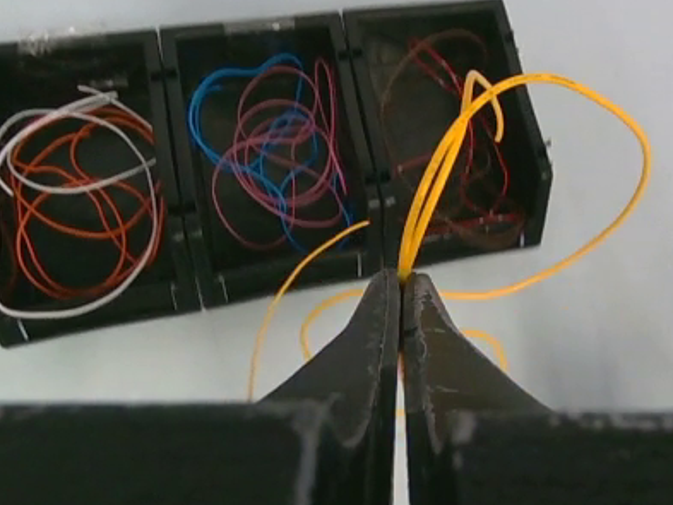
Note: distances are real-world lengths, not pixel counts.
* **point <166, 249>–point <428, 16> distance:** 24.3 centimetres.
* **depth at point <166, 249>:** 46.5 centimetres.
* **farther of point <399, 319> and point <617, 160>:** Point <617, 160>.
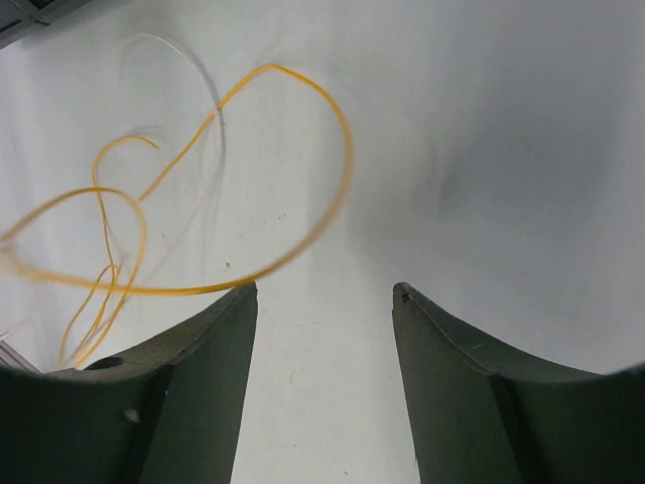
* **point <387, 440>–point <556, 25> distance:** 19.9 centimetres.
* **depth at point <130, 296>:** 34.1 centimetres.
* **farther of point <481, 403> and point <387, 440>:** Point <387, 440>.
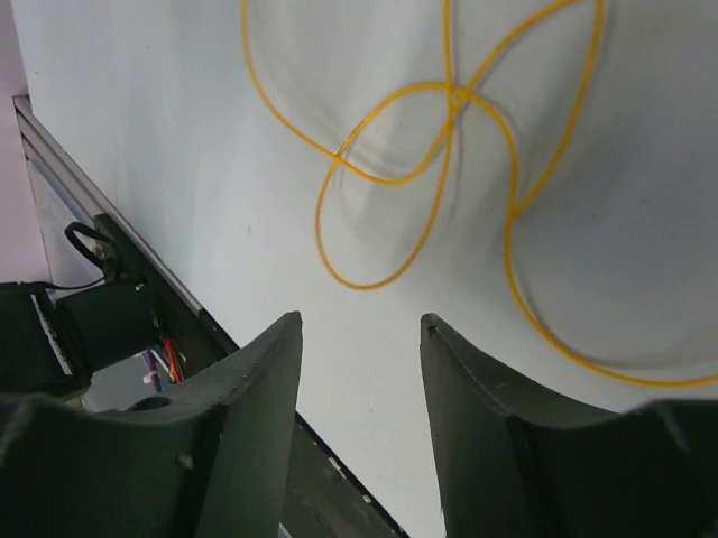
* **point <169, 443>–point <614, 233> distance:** 11.9 centimetres.
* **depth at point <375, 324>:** 19.7 centimetres.
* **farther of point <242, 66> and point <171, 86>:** Point <171, 86>.
